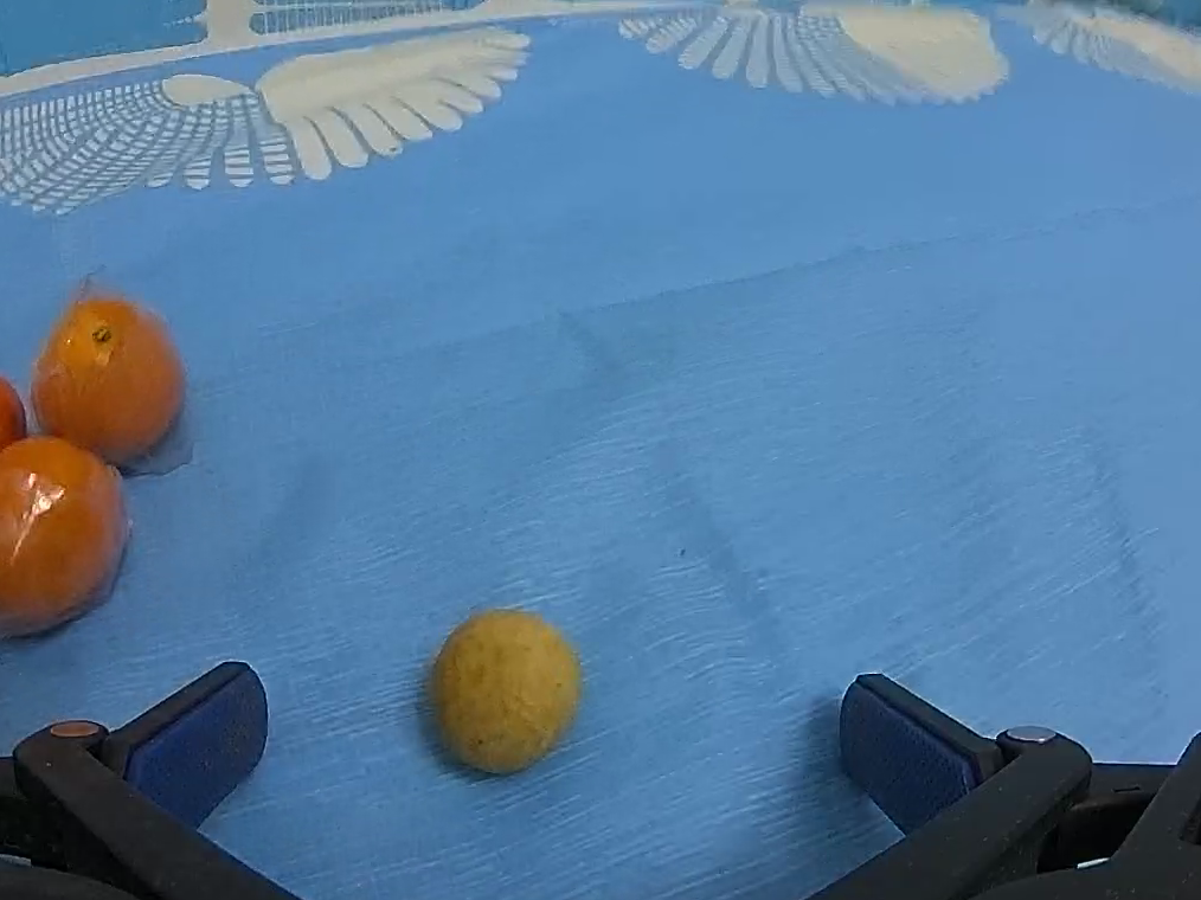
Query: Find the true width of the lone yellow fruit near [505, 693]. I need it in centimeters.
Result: about 2.5 cm
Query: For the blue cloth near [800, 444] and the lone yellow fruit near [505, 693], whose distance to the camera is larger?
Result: the blue cloth
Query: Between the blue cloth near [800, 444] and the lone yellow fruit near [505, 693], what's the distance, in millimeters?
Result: about 97 mm
